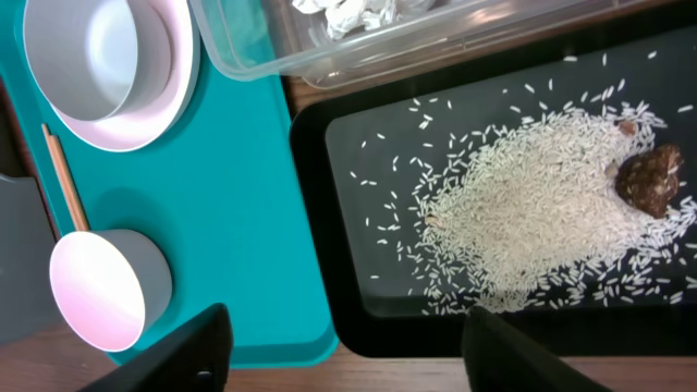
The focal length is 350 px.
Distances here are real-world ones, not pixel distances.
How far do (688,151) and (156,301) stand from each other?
1.363 feet

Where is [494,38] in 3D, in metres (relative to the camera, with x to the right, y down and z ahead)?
(0.095, -0.100, 0.224)

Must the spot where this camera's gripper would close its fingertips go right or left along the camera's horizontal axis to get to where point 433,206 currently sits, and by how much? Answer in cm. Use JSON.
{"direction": "right", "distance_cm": 6.5}

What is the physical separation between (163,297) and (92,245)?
85mm

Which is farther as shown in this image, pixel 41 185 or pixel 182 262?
pixel 41 185

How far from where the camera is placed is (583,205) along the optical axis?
0.741ft

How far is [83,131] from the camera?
0.331m

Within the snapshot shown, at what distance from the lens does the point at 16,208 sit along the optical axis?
378 mm

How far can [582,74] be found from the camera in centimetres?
21.4

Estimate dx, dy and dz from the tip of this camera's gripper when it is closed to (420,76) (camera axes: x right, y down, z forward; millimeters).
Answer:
(46, -106, 118)

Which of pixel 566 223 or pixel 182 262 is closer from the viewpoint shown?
pixel 566 223

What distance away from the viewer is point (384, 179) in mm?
267

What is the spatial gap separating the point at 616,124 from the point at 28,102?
0.523 metres

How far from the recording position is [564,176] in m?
0.226

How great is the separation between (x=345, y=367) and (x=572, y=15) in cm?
31.1

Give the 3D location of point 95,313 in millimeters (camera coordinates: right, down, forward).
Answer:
(-253, 120, 353)

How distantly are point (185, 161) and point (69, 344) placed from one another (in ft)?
1.038

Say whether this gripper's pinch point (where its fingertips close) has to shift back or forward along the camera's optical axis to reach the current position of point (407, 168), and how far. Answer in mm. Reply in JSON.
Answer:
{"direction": "forward", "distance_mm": 165}

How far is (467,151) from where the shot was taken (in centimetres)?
24.4

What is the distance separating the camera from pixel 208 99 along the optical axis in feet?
0.997

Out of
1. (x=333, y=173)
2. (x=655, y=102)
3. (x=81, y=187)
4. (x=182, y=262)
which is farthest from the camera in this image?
(x=81, y=187)

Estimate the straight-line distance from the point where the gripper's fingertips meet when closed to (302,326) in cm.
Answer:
24.0

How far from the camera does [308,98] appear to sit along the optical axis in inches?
10.90

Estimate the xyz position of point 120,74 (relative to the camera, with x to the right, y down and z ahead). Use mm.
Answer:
(-206, -110, 321)

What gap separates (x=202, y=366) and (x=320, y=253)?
17.9 cm

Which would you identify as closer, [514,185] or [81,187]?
[514,185]

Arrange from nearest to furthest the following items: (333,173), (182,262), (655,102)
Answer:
(655,102) → (333,173) → (182,262)
